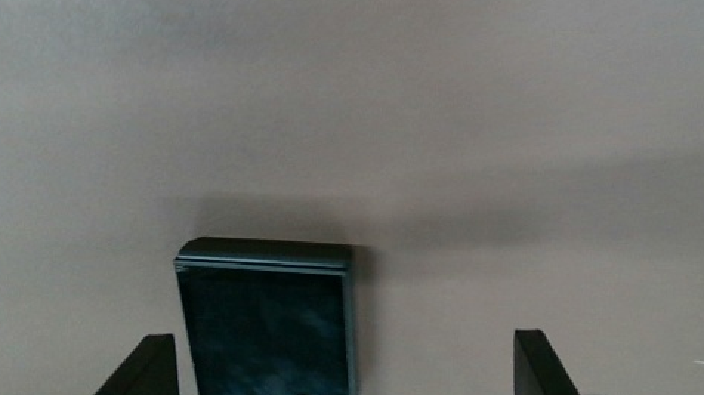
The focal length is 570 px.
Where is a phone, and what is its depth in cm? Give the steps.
Pixel: (266, 302)
Edges: (188, 332), (354, 332)
Apparent span = 354 − 188 = 166 px
True span ≈ 7.0 cm
Distance from the camera = focal length × true span / apparent span = 570 × 7.0 / 166 = 24.0 cm
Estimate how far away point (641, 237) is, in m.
0.211
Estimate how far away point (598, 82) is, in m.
0.196
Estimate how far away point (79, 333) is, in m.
0.266
